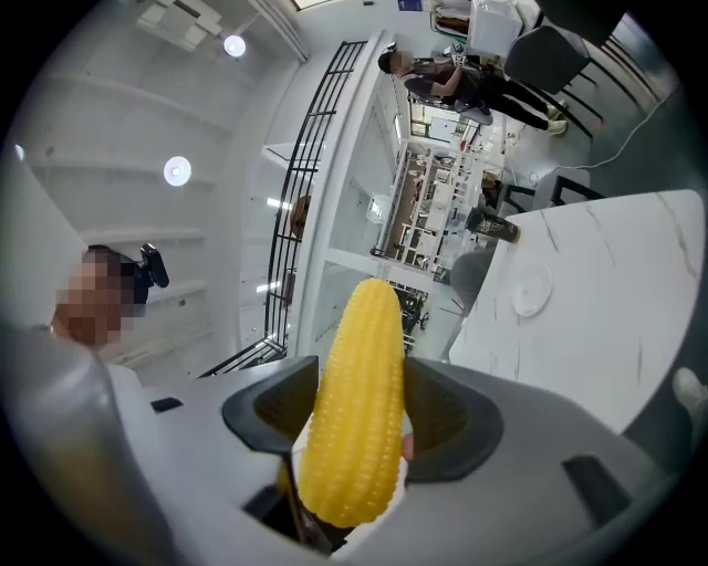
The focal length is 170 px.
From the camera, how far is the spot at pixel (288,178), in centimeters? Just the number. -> 285.2
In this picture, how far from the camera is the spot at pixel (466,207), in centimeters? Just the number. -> 215.6
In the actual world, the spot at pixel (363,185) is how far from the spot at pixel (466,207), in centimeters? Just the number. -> 230.3
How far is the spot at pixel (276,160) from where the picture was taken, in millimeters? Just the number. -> 3959
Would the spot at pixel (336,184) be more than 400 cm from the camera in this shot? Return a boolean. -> false
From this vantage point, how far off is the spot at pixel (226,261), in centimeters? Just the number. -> 379.2
